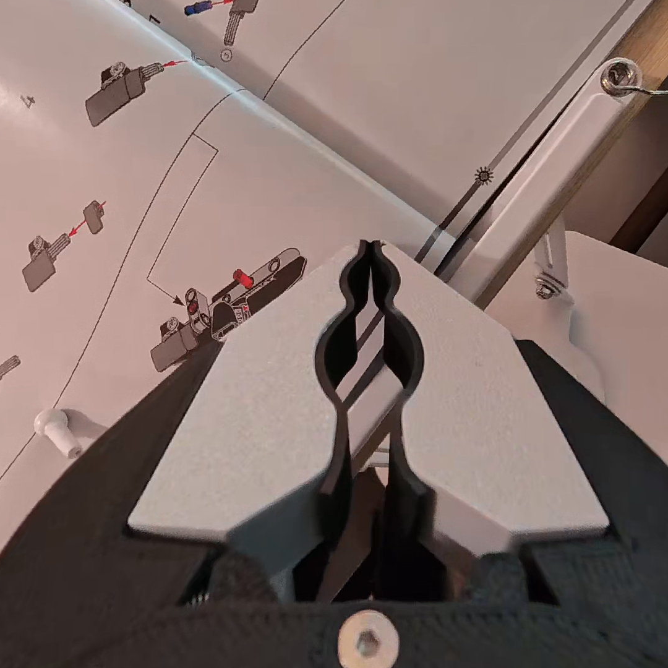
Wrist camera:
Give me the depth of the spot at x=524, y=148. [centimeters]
16.3 centimeters
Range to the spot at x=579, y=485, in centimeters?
6.8 centimeters
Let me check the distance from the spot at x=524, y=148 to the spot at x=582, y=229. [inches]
8.2 inches
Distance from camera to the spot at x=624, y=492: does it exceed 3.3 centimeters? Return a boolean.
true
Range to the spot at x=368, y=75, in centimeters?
17.0 centimeters
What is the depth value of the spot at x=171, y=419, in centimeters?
8.2 centimeters
